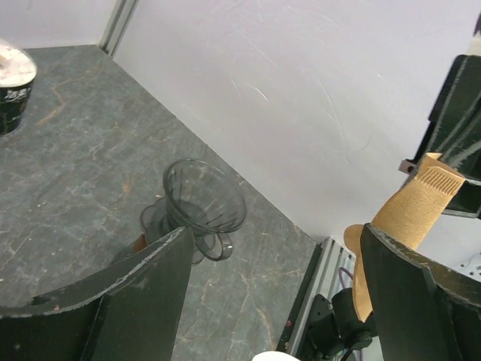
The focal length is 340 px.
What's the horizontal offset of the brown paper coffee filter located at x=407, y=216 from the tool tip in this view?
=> Probably 68 mm right.
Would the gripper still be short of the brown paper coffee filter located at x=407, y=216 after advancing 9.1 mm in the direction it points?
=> yes
